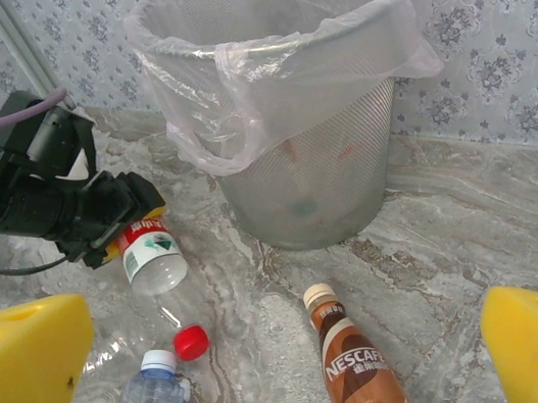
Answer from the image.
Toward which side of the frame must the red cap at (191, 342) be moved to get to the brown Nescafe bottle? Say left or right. Right
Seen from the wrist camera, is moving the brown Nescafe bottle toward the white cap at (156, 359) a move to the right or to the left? Left
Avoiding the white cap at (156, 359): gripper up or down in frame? Up
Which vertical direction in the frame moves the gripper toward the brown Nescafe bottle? Down
